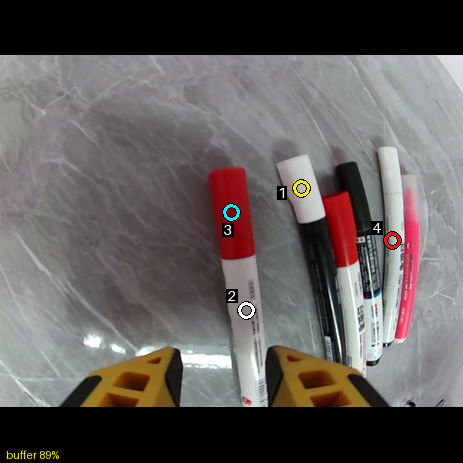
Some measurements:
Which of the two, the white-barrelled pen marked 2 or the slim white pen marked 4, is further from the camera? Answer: slim white pen
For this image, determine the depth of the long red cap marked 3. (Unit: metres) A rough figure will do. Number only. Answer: 0.10
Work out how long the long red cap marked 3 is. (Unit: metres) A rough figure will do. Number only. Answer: 0.04
